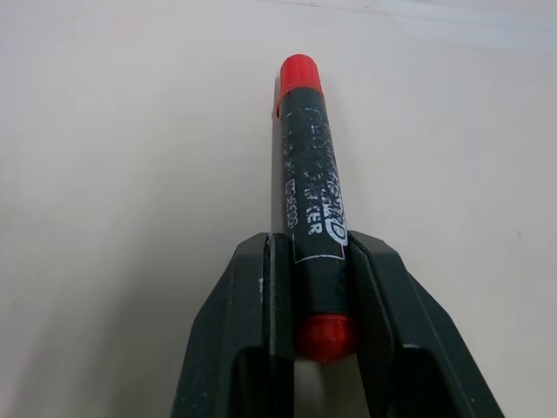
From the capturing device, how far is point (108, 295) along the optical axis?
0.094m

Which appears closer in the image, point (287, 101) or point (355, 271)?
point (355, 271)

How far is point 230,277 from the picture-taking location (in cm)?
6.9

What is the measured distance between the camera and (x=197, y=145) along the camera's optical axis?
12.7 cm

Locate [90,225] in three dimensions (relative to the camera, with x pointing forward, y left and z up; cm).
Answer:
(10.5, 5.6, -0.6)

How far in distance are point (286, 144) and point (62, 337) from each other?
3.24 inches

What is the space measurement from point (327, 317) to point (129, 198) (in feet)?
0.243

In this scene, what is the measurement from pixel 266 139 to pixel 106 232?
0.065 metres

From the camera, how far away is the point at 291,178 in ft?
0.329

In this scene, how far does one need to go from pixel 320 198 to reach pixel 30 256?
8.4cm

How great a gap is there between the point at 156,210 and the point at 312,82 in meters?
0.072

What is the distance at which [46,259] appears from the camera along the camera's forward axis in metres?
0.098

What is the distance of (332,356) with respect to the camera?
7.2 centimetres

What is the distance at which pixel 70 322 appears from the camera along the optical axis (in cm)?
8.9

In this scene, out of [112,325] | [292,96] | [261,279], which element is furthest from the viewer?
[292,96]

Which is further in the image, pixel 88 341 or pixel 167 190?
pixel 167 190

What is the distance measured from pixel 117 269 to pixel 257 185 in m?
0.052

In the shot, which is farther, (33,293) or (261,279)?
(33,293)

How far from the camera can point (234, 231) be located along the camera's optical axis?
11.0 cm

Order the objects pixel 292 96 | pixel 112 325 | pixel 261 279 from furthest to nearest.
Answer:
pixel 292 96
pixel 112 325
pixel 261 279

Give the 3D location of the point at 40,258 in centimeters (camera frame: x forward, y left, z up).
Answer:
(9.8, 6.7, -1.5)

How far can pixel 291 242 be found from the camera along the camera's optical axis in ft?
0.281

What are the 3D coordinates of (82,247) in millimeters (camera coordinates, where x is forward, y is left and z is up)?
(101, 56, -12)
